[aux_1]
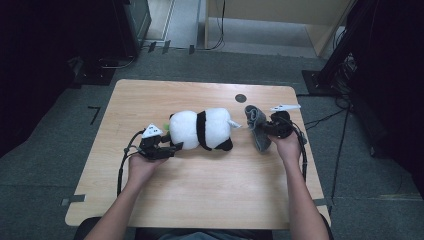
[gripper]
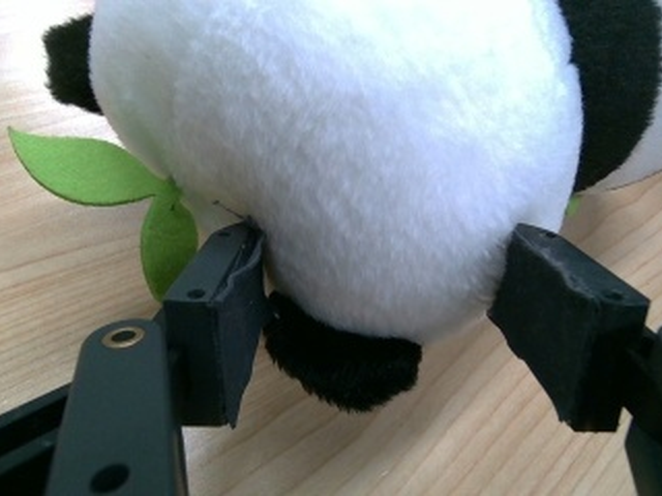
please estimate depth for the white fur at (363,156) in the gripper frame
It's about 8.2 cm away.
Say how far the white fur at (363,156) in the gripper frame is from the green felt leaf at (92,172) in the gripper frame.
Roughly 6.9 cm.
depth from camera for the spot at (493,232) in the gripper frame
Maybe 8.9 cm.
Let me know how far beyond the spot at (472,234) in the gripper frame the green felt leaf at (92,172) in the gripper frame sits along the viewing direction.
It's 2.1 cm farther away.
